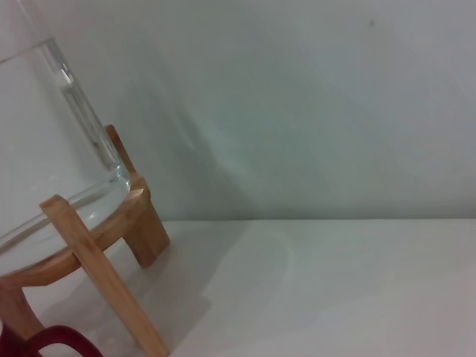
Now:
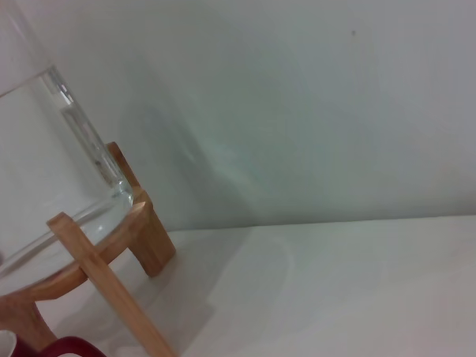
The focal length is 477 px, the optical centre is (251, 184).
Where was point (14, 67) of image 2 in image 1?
[13, 39]
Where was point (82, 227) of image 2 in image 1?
[78, 211]
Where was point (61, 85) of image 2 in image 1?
[63, 63]
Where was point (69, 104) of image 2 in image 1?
[69, 83]
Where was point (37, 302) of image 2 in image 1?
[24, 288]
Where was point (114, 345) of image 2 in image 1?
[104, 335]
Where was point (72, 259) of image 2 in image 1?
[65, 244]
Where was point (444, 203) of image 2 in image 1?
[453, 204]
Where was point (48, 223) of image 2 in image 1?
[41, 205]
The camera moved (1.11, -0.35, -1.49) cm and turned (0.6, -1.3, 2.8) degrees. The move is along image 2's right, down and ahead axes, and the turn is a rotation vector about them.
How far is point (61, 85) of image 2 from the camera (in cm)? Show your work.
Same point in image 1: (63, 63)
Lens distortion: small
Without the rotation = (63, 63) rotated by (-0.6, 1.3, -2.8) degrees = (70, 78)
Disparity in x = 70 - 61 = 9 px, too small to triangulate
Depth: about 37.8 cm
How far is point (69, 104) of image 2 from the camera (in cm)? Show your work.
Same point in image 1: (69, 83)
Lens distortion: small
Without the rotation = (69, 83) rotated by (-0.6, 1.3, -2.8) degrees = (77, 98)
Disparity in x = 77 - 69 = 8 px, too small to triangulate
Depth: about 37.5 cm
